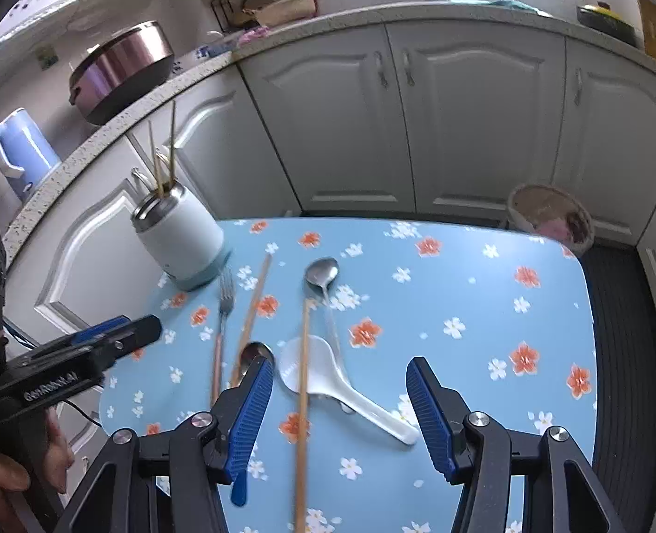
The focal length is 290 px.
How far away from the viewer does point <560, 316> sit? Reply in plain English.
Roughly 20.8 centimeters from the viewpoint.

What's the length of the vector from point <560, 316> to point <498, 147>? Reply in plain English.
~65.4 centimeters

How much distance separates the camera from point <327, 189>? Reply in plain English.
I'd say 104.5 centimeters.

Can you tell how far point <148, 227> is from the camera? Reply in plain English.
Close to 29.6 centimeters.

